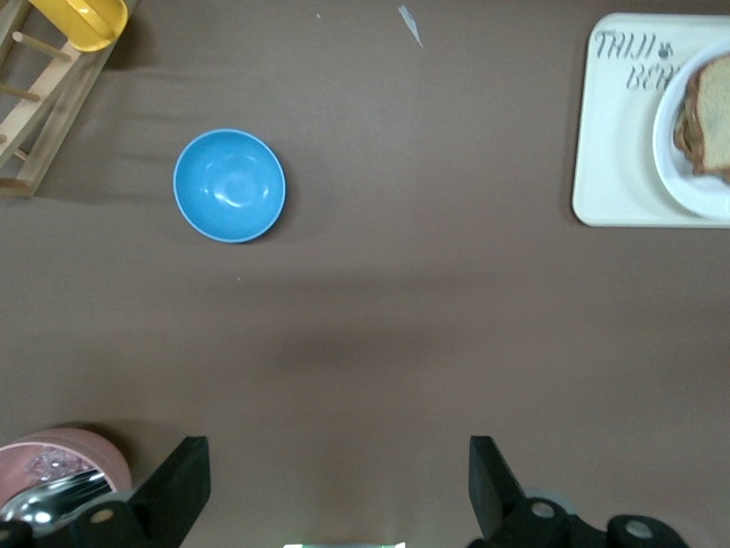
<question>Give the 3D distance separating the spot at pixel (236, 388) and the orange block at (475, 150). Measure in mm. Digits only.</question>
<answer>no orange block visible</answer>
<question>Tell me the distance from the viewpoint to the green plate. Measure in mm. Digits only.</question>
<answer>not in the image</answer>
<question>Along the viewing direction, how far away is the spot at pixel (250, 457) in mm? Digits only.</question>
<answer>664</answer>
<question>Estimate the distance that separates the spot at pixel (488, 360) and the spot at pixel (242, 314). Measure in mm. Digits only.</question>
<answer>361</answer>
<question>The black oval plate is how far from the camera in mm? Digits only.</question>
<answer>not in frame</answer>
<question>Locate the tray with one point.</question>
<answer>(616, 150)</answer>
